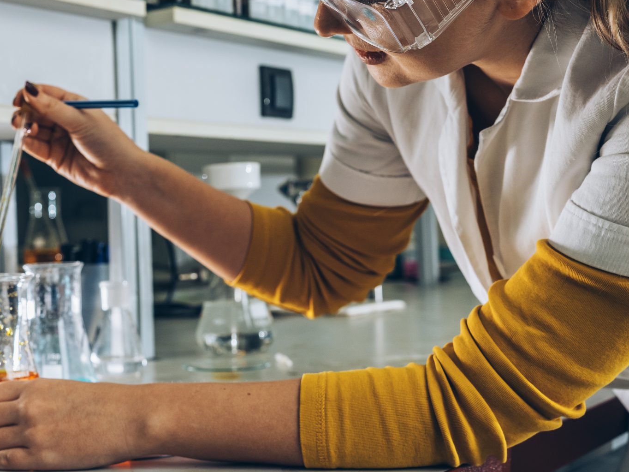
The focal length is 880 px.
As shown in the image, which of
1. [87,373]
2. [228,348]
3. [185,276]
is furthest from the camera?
[185,276]

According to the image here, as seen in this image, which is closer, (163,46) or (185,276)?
(163,46)

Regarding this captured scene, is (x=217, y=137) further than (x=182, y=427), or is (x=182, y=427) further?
(x=217, y=137)

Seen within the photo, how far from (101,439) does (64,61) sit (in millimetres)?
689

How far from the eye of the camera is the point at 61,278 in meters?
1.09

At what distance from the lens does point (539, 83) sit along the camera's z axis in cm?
89

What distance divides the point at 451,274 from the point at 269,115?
1.29 m

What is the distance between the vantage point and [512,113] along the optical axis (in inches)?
37.0

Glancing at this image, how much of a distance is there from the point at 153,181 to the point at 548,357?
576 mm

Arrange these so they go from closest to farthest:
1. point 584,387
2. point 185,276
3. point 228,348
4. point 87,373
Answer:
1. point 584,387
2. point 87,373
3. point 228,348
4. point 185,276

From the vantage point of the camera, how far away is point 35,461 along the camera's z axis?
78 centimetres

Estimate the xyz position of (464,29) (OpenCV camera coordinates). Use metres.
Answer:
(0.14, -0.20, 0.84)

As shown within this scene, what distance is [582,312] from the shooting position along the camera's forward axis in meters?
0.76

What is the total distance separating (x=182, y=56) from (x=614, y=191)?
91 centimetres

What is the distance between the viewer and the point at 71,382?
2.67 ft

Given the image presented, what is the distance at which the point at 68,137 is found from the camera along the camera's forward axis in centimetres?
114

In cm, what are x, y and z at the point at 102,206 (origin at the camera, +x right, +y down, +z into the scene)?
(-44, -6, 179)

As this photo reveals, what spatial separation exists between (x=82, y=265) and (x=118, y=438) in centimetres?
61

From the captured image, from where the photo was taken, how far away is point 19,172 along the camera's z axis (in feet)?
6.13

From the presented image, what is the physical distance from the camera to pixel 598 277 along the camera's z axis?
2.47 ft

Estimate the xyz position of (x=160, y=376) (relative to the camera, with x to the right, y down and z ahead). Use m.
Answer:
(-0.22, 0.20, 1.26)

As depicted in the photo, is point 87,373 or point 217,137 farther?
point 217,137

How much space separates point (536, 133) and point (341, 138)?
33cm
